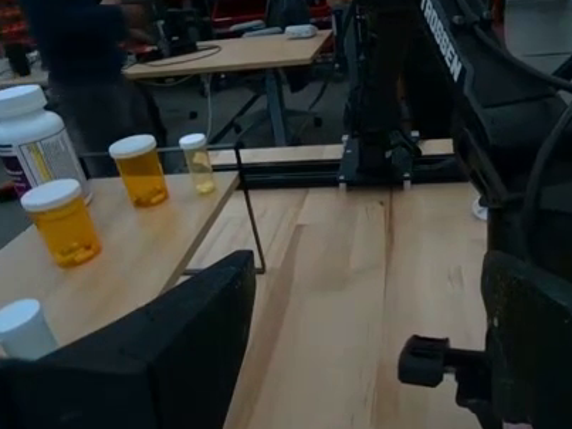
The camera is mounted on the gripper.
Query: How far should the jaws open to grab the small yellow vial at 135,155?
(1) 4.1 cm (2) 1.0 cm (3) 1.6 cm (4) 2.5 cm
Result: (1) 4.1 cm
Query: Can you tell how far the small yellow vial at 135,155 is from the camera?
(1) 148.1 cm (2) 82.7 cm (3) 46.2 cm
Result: (3) 46.2 cm
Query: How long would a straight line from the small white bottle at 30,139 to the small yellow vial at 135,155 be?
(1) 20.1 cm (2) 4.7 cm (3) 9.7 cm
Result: (3) 9.7 cm
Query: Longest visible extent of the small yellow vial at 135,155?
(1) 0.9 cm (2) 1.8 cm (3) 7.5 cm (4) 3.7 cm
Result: (3) 7.5 cm
